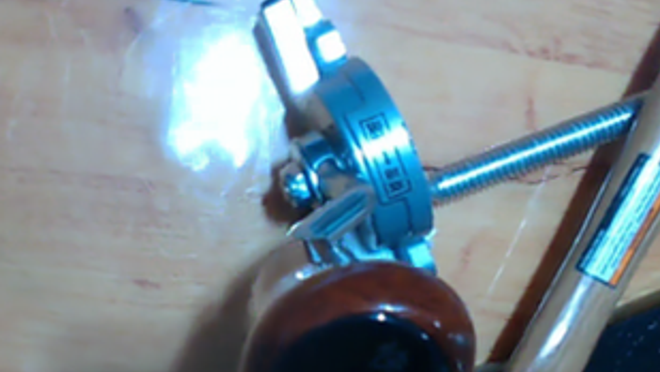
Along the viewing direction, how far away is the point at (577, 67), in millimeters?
462
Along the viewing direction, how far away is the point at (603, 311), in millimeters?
420
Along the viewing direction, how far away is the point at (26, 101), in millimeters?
421
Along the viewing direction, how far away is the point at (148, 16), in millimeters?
431
